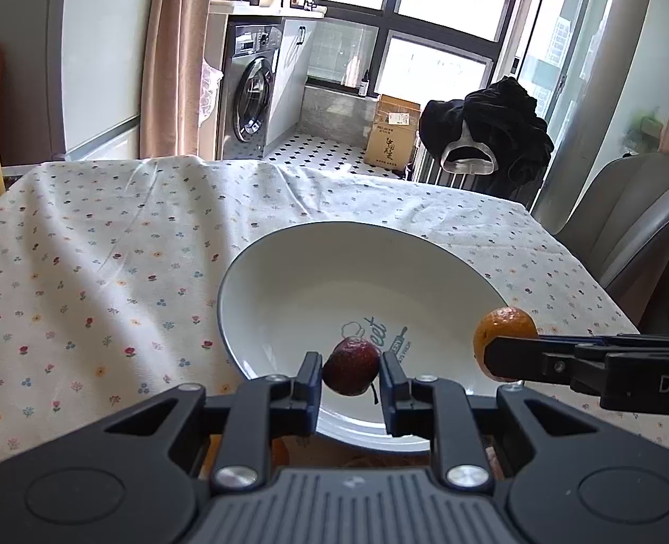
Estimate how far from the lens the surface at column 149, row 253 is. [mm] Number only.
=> 314
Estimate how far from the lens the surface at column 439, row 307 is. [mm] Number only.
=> 310
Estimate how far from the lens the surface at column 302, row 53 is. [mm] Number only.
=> 2310
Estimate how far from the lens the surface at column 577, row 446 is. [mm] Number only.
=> 60
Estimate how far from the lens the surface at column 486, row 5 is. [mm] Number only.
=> 2089
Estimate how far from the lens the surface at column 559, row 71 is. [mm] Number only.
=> 1258
